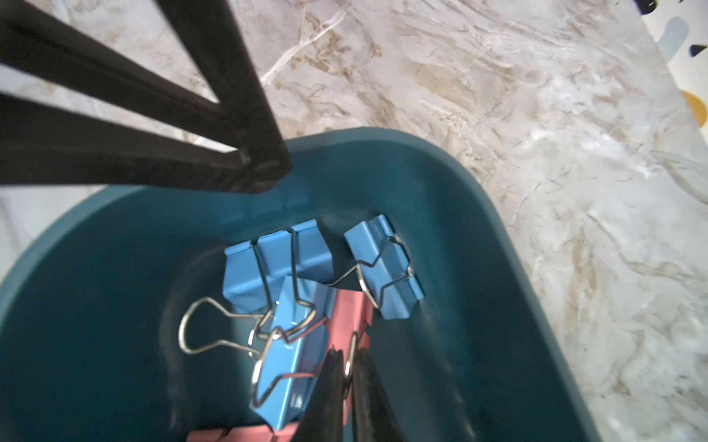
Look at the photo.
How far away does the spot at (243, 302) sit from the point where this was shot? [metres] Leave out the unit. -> 0.120
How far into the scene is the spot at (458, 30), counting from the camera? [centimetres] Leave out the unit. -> 22.0
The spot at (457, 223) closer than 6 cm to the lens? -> No
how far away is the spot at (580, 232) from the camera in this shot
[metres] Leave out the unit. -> 0.184
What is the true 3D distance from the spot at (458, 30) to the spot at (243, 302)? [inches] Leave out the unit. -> 10.4
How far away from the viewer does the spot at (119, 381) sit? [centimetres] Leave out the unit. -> 9.4
